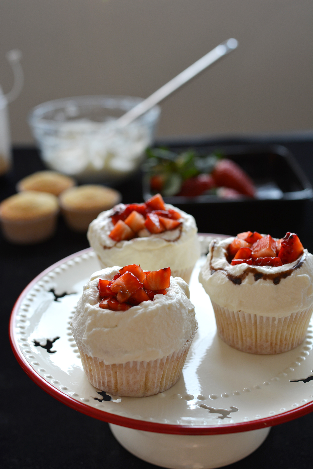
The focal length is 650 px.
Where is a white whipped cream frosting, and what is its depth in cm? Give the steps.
Pixel: (133, 324)
Opposite edges: (71, 327), (194, 320)
Size in pixels = √((194 − 71)² + (327 − 320)²) = 123 px
Physical size ≈ 7.8 cm
Distance = focal length × physical size / size in pixels = 650 × 7.8 / 123 = 41.2 cm
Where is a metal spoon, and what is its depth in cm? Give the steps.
Pixel: (178, 81)
Opposite edges: (117, 124), (236, 39)
Size in pixels = √((236 − 117)² + (124 − 39)²) = 146 px
Physical size ≈ 16.5 cm
Distance = focal length × physical size / size in pixels = 650 × 16.5 / 146 = 73.5 cm
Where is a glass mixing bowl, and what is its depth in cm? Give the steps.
Pixel: (92, 136)
Opposite edges: (32, 131), (151, 141)
Size in pixels = √((151 − 32)² + (141 − 131)²) = 119 px
Physical size ≈ 13.1 cm
Distance = focal length × physical size / size in pixels = 650 × 13.1 / 119 = 71.6 cm
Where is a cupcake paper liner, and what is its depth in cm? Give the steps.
Pixel: (136, 373)
Opposite edges: (88, 378), (181, 369)
Size in pixels = √((181 − 88)² + (378 − 369)²) = 93 px
Physical size ≈ 6.0 cm
Distance = focal length × physical size / size in pixels = 650 × 6.0 / 93 = 41.9 cm
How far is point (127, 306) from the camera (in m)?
0.413
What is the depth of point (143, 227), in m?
0.492
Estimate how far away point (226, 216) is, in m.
0.611
